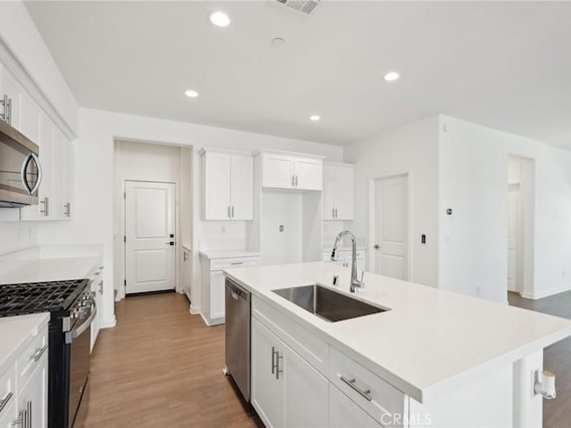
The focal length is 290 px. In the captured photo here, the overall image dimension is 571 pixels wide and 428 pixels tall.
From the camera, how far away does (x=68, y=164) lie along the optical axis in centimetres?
329

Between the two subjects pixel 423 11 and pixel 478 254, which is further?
pixel 478 254

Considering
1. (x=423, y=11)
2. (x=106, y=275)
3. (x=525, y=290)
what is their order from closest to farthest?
(x=423, y=11) < (x=106, y=275) < (x=525, y=290)

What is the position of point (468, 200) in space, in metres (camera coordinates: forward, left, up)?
(4.05, -2.61, 0.19)

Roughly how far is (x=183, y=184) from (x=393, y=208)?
3.59 meters

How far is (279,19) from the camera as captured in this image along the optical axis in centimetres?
200

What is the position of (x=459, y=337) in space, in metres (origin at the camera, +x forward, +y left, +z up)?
(1.15, -0.70, -0.50)

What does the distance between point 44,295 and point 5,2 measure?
1.64m

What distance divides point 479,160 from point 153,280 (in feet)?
19.0

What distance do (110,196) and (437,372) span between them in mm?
4017

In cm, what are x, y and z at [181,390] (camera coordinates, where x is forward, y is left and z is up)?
(238, 84, -143)

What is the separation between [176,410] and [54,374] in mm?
965

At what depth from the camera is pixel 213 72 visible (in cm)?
276

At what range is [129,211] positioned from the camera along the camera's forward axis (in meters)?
5.29

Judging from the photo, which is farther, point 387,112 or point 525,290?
point 525,290

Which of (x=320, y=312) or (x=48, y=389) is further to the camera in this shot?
(x=320, y=312)

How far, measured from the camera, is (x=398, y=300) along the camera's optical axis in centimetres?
164

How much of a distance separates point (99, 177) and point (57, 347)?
2748mm

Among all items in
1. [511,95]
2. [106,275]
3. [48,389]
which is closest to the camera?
[48,389]

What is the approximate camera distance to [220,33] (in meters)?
2.16

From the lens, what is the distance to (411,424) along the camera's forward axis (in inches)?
34.4

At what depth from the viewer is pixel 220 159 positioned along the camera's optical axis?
13.5ft

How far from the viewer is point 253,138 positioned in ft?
15.4
